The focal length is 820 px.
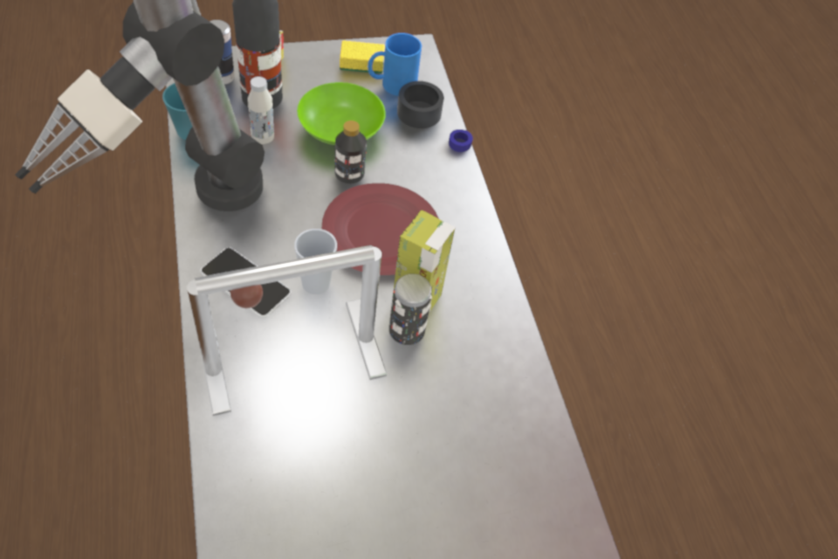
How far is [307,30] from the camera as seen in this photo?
3343mm

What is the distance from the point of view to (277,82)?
1721 mm

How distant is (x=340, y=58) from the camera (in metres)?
1.833

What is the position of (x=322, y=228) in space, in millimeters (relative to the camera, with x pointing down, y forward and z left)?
(-97, 1562, 183)

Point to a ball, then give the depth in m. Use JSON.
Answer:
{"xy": [247, 296], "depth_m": 1.204}

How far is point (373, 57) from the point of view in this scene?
1.766m

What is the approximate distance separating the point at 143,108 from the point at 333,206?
5.536 ft

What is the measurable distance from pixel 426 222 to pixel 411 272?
92 mm

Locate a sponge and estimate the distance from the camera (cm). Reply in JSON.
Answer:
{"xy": [360, 57], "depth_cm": 183.9}

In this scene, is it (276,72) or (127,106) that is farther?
(276,72)

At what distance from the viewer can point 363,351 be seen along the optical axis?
1413 mm

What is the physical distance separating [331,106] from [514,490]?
91.3 cm

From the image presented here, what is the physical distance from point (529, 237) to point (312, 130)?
1.247 metres

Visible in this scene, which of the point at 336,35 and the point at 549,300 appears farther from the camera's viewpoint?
the point at 336,35

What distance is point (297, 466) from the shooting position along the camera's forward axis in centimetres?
129.1

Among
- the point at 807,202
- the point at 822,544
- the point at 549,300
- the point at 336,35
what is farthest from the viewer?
the point at 336,35

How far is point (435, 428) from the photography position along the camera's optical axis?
135.3cm

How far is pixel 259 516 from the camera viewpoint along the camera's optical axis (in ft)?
4.063

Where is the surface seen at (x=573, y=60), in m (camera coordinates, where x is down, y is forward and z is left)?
(-0.900, 3.390, -0.634)
